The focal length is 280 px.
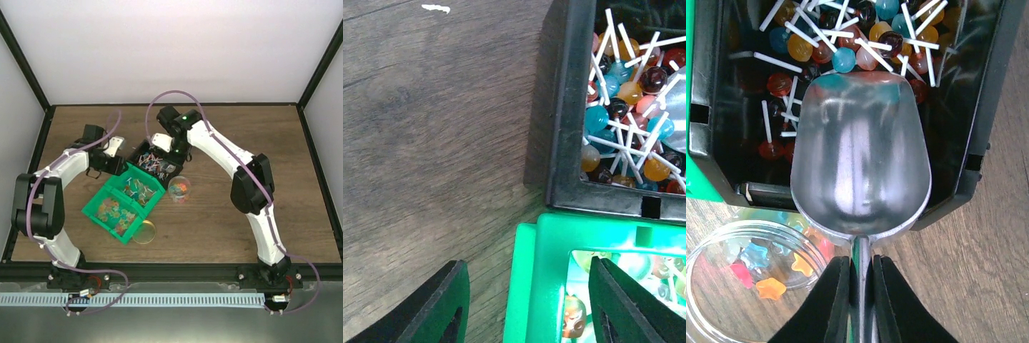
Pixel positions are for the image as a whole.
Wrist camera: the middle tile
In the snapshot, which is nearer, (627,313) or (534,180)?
(627,313)

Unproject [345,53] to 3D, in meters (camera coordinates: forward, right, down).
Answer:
(0.150, -0.088, -0.062)

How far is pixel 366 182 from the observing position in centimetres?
14.8

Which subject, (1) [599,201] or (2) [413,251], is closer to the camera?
(1) [599,201]

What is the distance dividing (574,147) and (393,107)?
0.359ft

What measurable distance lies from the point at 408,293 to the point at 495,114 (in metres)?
0.108

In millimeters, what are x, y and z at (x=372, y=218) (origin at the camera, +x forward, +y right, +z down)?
(147, -73, 24)

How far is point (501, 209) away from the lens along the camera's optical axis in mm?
160

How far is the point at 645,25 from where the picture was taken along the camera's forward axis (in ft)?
0.552

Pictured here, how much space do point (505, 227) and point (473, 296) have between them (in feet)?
0.134

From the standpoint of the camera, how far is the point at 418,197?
15.2 cm

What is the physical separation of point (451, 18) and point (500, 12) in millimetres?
29

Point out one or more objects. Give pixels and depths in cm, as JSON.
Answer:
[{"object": "green bin", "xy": [543, 271], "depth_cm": 8.4}]

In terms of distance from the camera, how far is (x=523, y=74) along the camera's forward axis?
16.7 cm

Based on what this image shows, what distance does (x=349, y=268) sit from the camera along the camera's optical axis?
0.143 m

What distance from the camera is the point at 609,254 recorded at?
159 mm

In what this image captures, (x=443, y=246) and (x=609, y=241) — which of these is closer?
(x=609, y=241)

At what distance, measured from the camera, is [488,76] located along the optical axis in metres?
0.163
